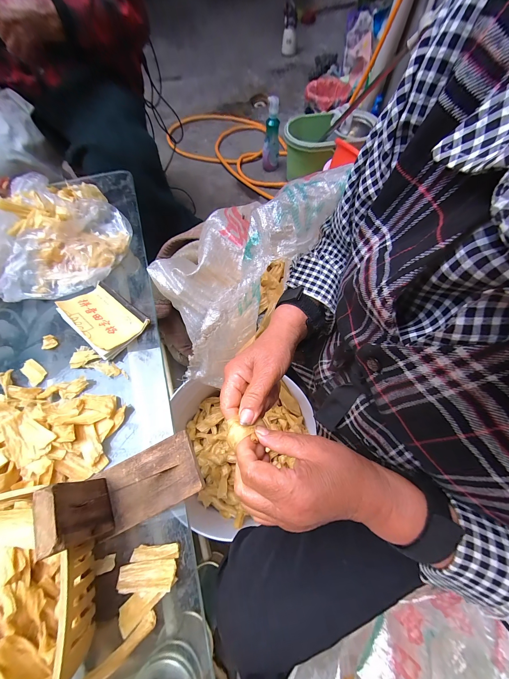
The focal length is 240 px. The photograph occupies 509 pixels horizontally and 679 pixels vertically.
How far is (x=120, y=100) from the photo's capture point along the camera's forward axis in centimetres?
68.4

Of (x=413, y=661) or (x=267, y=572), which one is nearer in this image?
(x=267, y=572)

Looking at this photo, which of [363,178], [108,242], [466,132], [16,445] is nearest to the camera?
[466,132]

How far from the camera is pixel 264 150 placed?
1.266 meters

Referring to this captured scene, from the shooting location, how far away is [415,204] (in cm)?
18.0

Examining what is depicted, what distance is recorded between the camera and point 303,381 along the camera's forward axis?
0.433 m

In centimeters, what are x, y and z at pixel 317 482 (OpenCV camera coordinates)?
(4.8, 10.9, 18.0)

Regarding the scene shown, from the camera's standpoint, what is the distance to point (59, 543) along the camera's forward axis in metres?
0.202

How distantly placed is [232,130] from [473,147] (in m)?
1.998

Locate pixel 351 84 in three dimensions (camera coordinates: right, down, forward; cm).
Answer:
(56.0, -146.6, 136.2)

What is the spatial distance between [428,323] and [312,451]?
136mm

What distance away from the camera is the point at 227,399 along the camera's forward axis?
0.247m

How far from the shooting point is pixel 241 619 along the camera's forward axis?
0.813 feet

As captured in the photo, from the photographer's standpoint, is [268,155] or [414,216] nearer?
[414,216]

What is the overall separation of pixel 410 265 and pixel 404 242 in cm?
4.3

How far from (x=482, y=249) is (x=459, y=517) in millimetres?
202

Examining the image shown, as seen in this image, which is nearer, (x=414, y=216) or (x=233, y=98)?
(x=414, y=216)

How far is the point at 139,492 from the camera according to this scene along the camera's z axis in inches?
11.76

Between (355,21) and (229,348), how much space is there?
2402 mm

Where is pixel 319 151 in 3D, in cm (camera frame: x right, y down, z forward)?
(30.3, -87.3, 110.2)

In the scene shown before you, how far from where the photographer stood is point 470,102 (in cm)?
14.2

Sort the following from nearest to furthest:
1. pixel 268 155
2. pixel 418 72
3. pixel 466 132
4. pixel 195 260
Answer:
pixel 466 132 < pixel 418 72 < pixel 195 260 < pixel 268 155

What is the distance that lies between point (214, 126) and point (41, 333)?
6.039 ft
